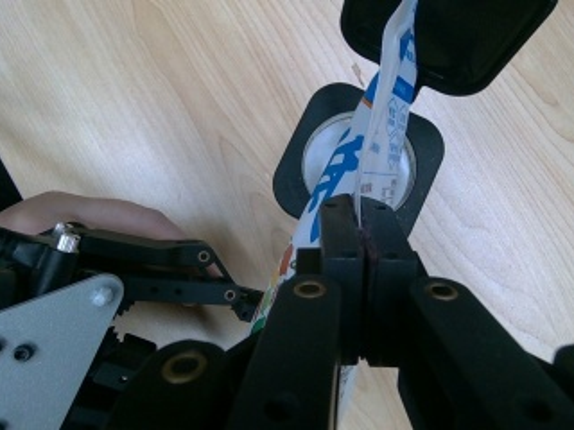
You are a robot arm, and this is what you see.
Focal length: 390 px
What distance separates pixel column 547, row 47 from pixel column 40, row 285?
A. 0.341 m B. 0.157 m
A. 0.341 m
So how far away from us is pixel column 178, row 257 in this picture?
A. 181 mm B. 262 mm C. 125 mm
A. 181 mm
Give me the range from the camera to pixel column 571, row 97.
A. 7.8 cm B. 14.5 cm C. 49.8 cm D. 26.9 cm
D. 26.9 cm
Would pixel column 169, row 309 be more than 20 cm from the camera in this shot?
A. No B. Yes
B. Yes
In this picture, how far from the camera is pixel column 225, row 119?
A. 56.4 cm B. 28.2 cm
B. 28.2 cm
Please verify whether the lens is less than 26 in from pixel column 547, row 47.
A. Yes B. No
A. Yes
